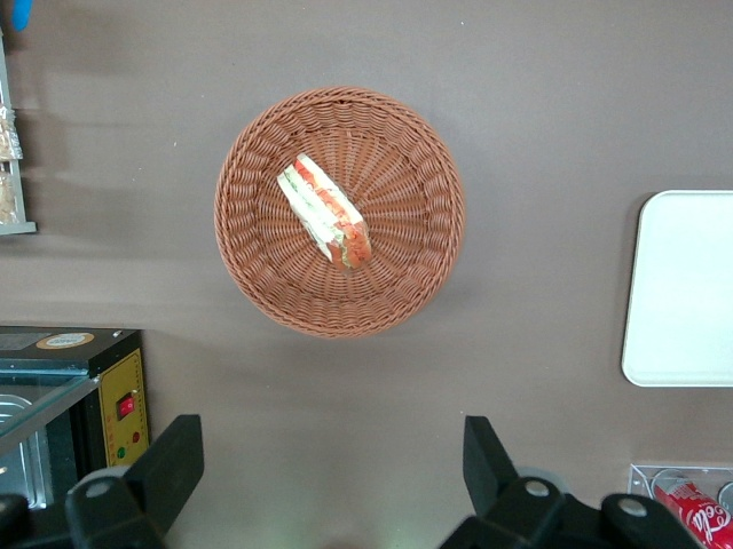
Given pixel (x=700, y=484) and pixel (x=126, y=29), return the one closer to the camera. -> pixel (x=126, y=29)
More than 10 inches between the camera and pixel (x=670, y=348)? True or false? -> true
Estimate the distance from the camera to pixel (x=290, y=102). Answer in inches. No need to be exact. -> 19 inches
Estimate the camera's range to pixel (x=212, y=46). Answer in inches. No need to be exact. -> 21 inches
Compute the depth of pixel (x=162, y=52) in camera coordinates. Answer in inches. No need to be exact. -> 21 inches
Has pixel (x=478, y=410) got more than 10 inches of space between it and the camera? True or false? -> true
